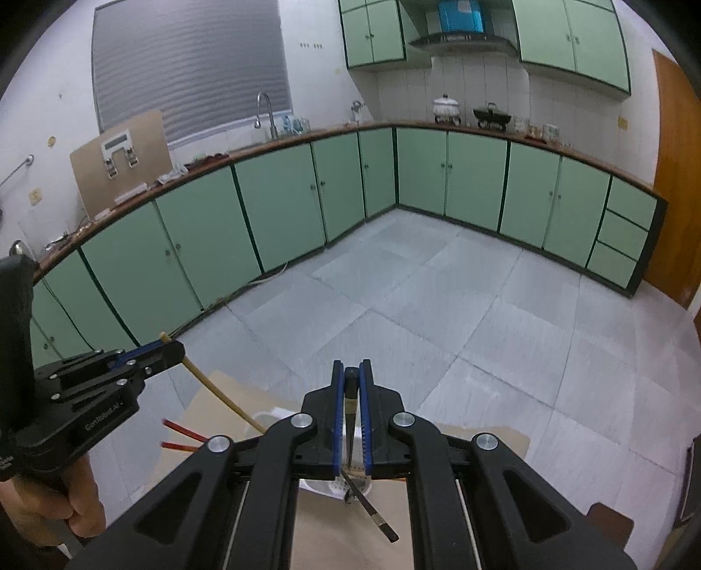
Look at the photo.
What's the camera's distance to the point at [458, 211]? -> 188.5 cm.
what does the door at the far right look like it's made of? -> it looks like it's made of wood.
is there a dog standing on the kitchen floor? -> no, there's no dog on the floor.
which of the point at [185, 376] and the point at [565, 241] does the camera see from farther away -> The point at [565, 241].
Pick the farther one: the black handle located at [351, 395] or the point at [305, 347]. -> The point at [305, 347].
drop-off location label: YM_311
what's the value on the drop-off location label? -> the drop-off location label is YM_311.
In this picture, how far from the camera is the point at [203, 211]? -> 114.3 cm.
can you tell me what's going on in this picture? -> a black gripper is holding a thin stick-like tool over a white container in a kitchen with green cabinets, while a hand holds another gripper on the left.
